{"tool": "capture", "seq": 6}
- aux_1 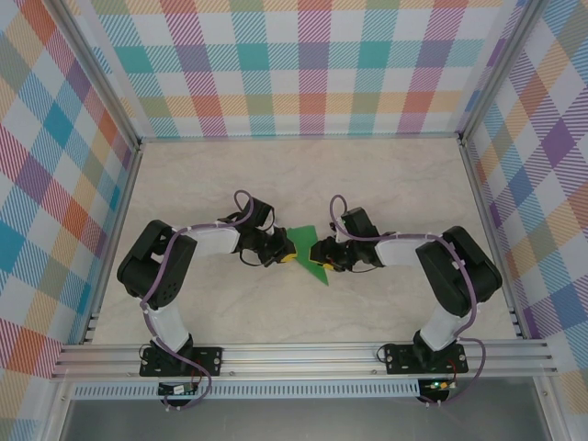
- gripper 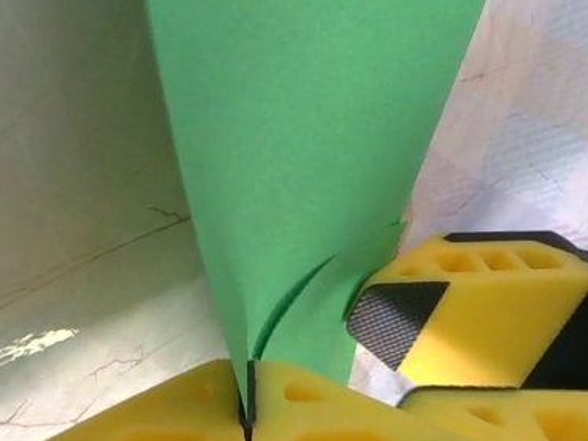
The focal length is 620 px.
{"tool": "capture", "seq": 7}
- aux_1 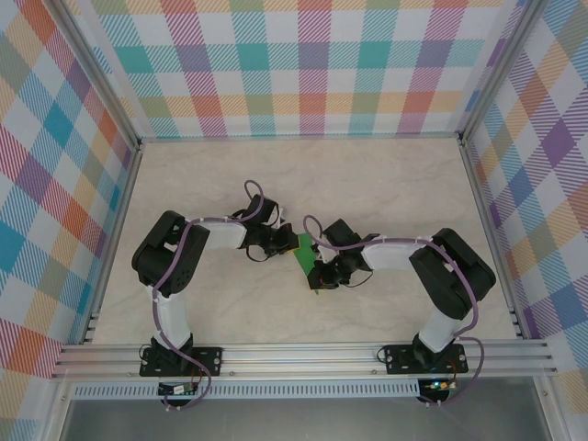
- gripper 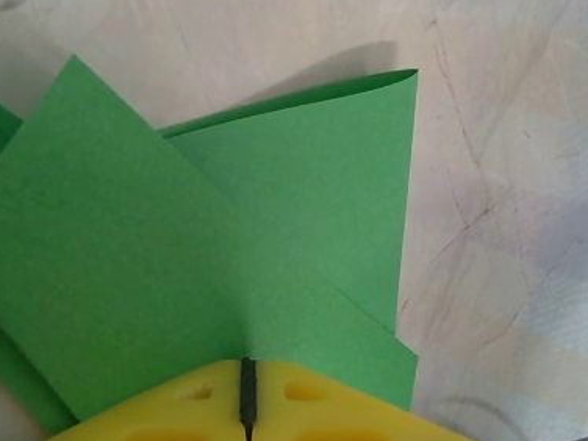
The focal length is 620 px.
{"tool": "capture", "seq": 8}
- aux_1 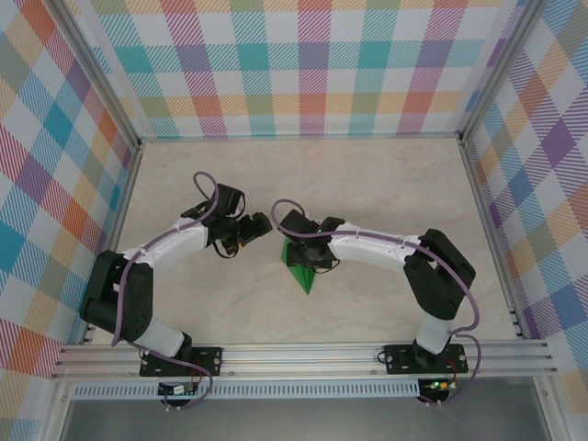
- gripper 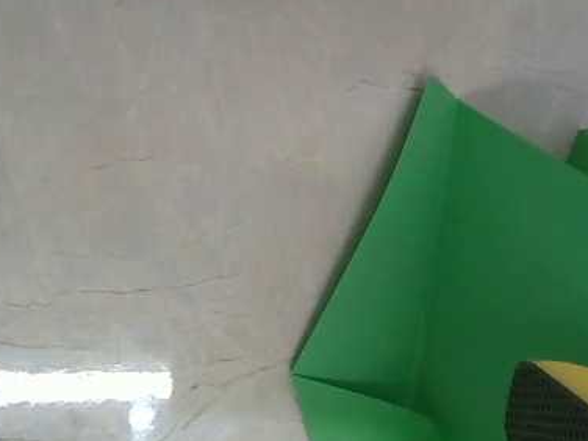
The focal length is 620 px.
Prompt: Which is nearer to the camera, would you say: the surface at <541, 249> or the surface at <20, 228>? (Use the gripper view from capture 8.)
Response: the surface at <20, 228>

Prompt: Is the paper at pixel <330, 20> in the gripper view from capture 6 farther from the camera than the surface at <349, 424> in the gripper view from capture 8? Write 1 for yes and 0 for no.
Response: 0

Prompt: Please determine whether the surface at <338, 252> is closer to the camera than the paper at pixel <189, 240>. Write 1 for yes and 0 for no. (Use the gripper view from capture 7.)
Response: 0

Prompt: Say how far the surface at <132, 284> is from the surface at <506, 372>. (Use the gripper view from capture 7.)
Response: 16.2 cm

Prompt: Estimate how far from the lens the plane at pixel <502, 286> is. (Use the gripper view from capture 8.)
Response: 19.6 cm

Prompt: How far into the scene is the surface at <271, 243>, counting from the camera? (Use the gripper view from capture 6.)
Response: 11.7 cm

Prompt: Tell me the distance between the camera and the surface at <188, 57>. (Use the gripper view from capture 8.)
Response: 14.6 cm

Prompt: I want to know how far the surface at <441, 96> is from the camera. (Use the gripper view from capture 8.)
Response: 19.4 cm

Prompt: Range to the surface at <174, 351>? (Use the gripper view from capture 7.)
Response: 8.0 cm

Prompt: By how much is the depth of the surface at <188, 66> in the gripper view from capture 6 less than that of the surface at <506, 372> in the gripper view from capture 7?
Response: 12.2 cm

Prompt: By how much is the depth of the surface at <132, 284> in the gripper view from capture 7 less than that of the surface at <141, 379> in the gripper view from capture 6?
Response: 4.2 cm

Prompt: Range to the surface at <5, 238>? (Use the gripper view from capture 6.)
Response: 7.3 cm

